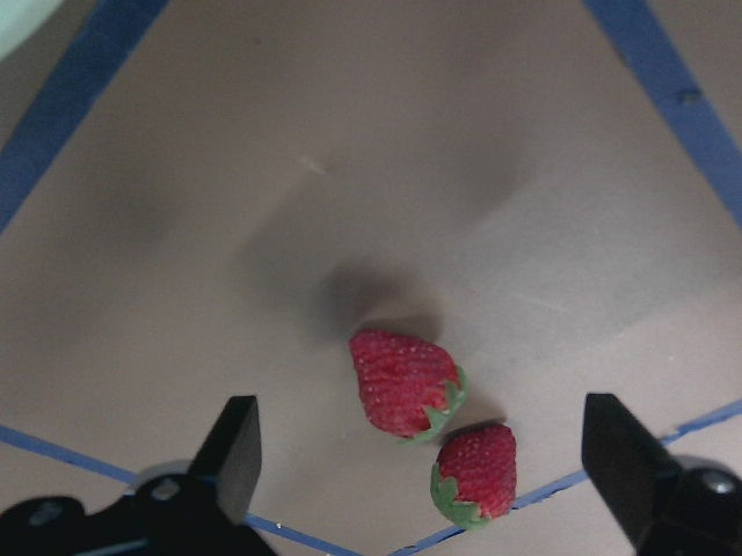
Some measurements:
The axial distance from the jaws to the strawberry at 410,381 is 21 millimeters.
